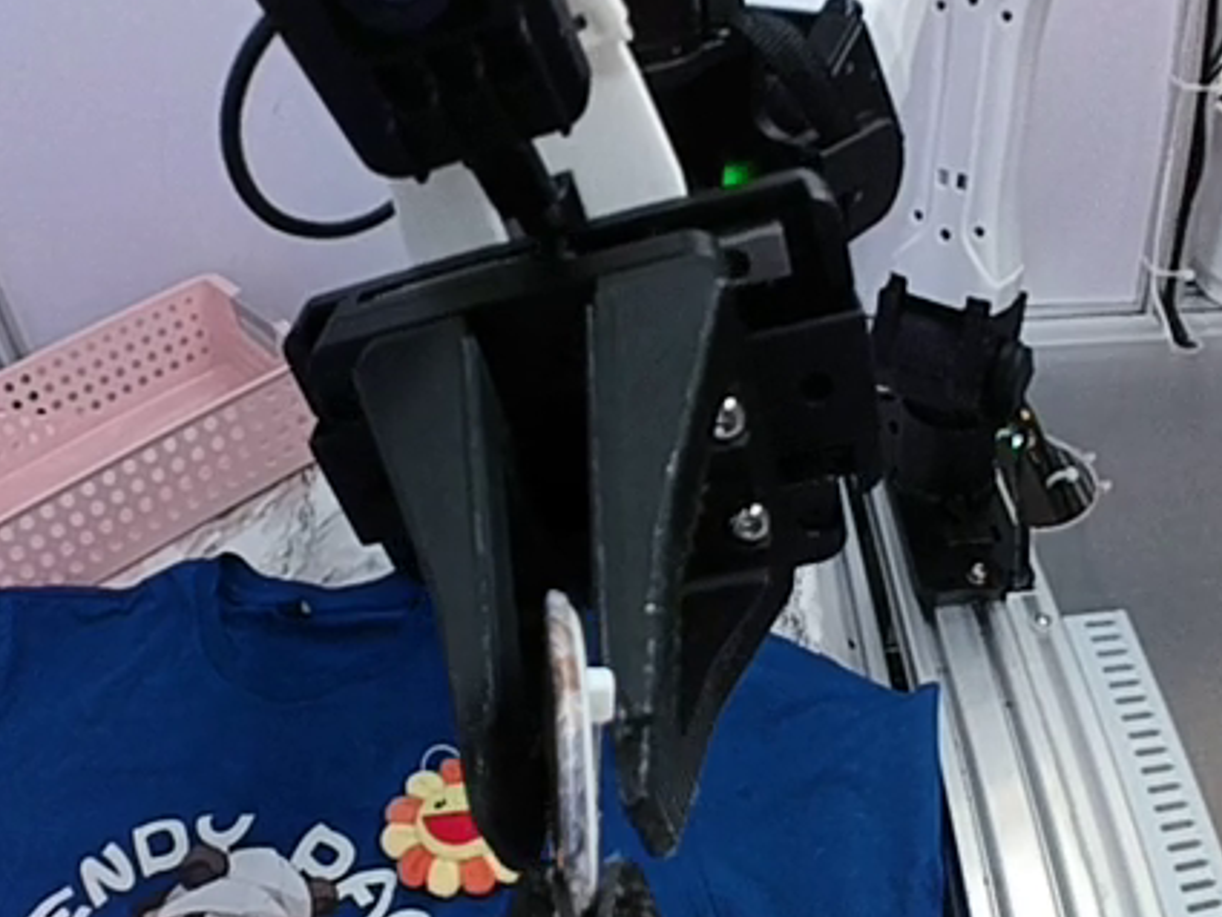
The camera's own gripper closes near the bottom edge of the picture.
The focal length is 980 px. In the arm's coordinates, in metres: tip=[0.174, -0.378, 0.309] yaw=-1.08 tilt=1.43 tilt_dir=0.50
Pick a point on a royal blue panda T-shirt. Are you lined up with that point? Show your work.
Royal blue panda T-shirt: at (168, 860)
Spot straight below the gripper: (581, 904)
Gap right in the image ≈ -0.226 m
Gap up in the image ≈ 0.167 m
Image right, in the arm's axes = (cos(yaw), sin(yaw)) = (cos(-1.08), sin(-1.08)) = (0.471, -0.882)
Image up, in the arm's axes = (-sin(yaw), cos(yaw)) = (0.882, 0.471)
Move = gap right * image right + gap up * image up = -0.226 * (0.471, -0.882) + 0.167 * (0.882, 0.471) = (0.041, 0.278) m
Target = tip + move = (0.174, -0.378) + (0.041, 0.278) = (0.215, -0.100) m
Distance to move = sqrt(0.041^2 + 0.278^2) = 0.281 m
Lined up (within 0.02 m)? 0.281 >= 0.02, so no
